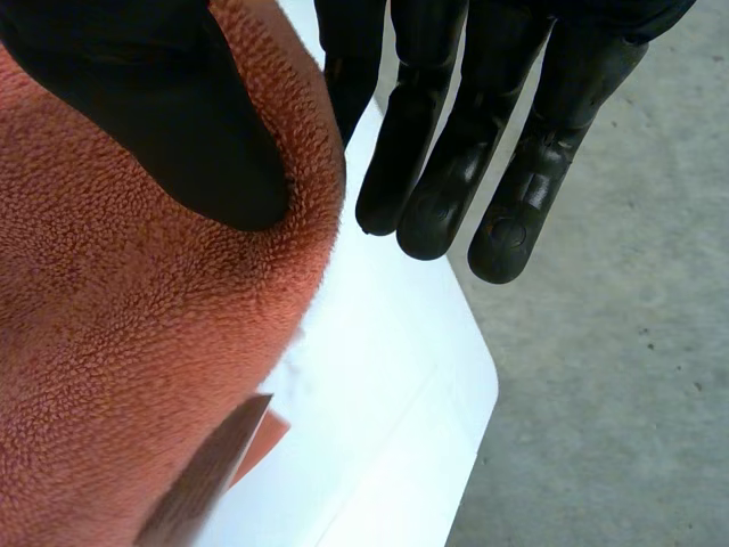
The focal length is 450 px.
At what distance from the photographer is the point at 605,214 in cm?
56.4

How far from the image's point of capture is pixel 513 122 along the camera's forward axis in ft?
1.899

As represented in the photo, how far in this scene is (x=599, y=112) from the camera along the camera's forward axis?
53.2 centimetres

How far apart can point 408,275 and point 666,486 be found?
491 mm

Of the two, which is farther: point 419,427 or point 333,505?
point 419,427

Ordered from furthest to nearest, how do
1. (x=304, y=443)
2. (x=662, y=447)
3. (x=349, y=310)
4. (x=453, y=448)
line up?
(x=662, y=447)
(x=453, y=448)
(x=349, y=310)
(x=304, y=443)

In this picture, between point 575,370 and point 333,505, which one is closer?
point 333,505

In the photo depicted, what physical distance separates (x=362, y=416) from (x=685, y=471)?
1.717 feet

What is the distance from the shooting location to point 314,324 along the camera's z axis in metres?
0.380

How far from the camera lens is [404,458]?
1.376 ft

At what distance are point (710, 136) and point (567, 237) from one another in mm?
184

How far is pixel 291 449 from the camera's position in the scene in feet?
1.038

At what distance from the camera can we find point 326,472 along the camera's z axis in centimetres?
33.6

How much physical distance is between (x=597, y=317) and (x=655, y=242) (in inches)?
4.80

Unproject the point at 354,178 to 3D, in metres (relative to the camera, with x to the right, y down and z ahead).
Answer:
(-0.007, -0.106, 0.520)

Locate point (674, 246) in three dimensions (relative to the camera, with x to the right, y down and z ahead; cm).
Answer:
(38.1, -2.8, 54.0)

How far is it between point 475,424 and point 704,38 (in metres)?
0.500

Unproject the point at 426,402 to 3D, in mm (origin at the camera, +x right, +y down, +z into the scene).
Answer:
(71, 143, 483)

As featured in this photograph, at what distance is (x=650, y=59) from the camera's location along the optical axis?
49.5cm

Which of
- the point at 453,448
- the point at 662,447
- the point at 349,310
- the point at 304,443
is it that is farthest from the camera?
the point at 662,447

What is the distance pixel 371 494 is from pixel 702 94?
535 millimetres

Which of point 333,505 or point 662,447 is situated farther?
point 662,447

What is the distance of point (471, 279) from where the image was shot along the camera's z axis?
2.206 ft
